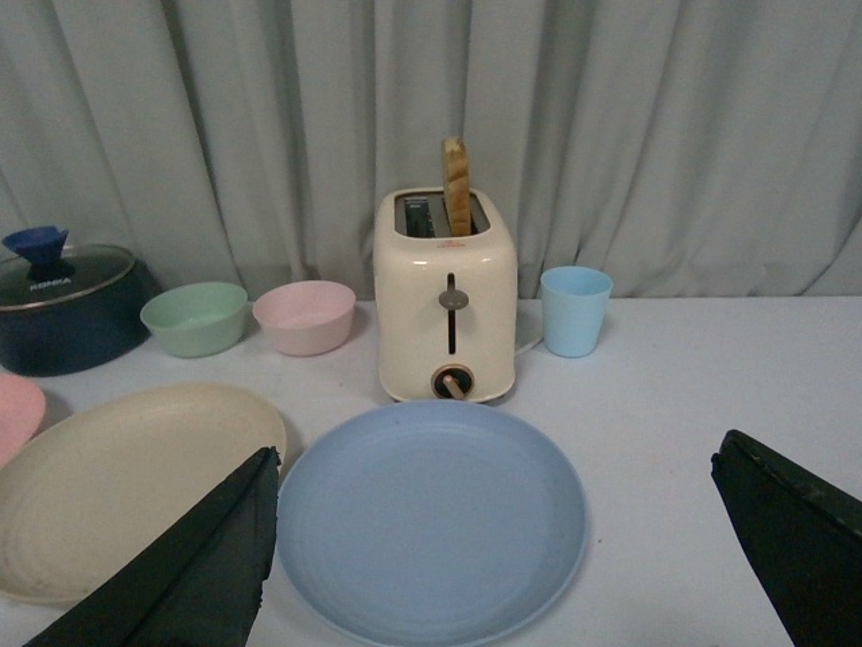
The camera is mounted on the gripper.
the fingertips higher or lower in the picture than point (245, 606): higher
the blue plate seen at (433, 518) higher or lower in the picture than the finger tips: lower
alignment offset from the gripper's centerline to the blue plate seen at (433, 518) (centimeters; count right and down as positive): -0.8, 25.7
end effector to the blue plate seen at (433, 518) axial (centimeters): 20.4
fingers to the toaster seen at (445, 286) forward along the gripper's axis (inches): 13.1
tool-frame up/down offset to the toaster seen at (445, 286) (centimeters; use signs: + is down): 12.4
